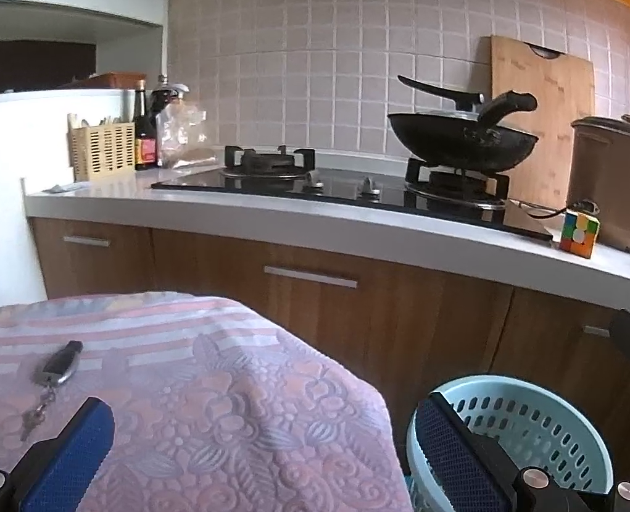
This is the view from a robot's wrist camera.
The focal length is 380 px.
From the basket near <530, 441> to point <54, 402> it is 59.2 cm.
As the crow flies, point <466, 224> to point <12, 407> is 61.5 cm.
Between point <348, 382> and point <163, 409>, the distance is 18.5 cm.
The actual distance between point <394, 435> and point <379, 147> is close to 74.4 cm.
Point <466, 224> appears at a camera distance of 54.0 cm.
